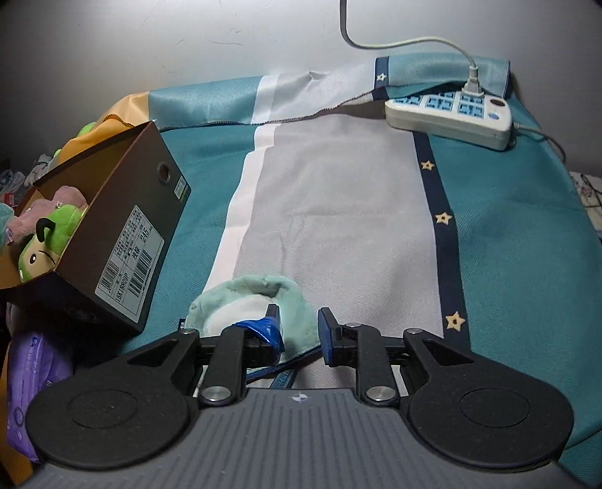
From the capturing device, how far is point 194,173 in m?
0.360

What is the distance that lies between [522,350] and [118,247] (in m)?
0.338

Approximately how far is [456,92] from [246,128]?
30.8cm

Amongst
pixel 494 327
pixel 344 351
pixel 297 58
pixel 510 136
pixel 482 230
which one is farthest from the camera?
pixel 297 58

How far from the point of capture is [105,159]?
0.304m

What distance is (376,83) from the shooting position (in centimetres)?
32.8

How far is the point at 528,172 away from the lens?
0.754 feet

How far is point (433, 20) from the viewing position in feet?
0.941

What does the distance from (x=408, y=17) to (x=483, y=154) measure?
0.245 meters

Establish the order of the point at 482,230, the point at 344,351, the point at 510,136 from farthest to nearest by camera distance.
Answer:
the point at 510,136 → the point at 482,230 → the point at 344,351

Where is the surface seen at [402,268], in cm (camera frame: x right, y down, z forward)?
(8.0, 1.9, 20.9)

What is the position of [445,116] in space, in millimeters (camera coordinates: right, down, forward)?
(171, -150, 275)

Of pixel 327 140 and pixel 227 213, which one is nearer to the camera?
pixel 227 213

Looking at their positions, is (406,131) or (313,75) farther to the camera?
(313,75)

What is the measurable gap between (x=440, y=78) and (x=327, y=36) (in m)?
0.185

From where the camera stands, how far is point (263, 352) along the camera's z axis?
92 millimetres

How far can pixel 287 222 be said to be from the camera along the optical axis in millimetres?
265

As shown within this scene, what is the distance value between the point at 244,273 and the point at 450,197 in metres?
0.203

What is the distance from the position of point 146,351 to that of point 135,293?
194 mm

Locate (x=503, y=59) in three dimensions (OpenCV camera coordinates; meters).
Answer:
(0.327, -0.296, 0.286)

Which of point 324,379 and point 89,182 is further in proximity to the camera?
point 89,182

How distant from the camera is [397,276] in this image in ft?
0.677

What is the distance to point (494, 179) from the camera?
0.236 meters
